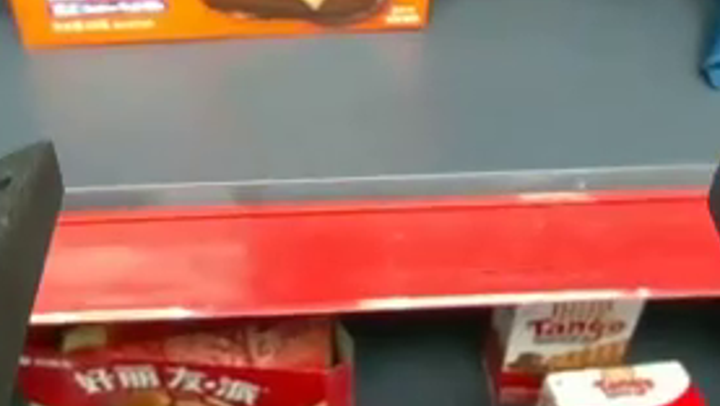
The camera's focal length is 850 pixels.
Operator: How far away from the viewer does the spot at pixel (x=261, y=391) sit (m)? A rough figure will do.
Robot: 0.62 metres.
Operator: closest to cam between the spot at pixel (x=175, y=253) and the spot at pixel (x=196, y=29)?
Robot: The spot at pixel (x=175, y=253).
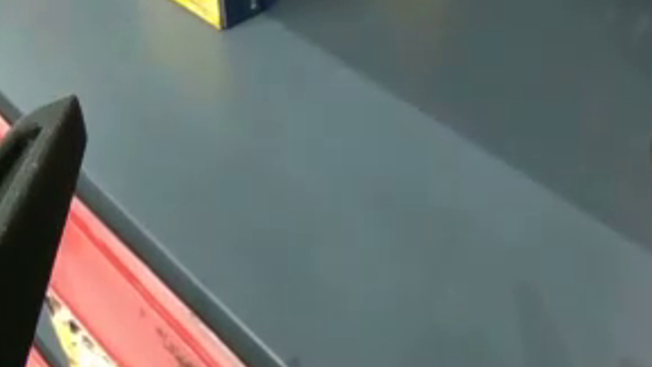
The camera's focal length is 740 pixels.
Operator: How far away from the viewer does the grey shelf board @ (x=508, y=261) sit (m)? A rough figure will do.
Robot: 0.27 metres.
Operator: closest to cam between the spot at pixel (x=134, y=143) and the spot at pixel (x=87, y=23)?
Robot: The spot at pixel (x=134, y=143).
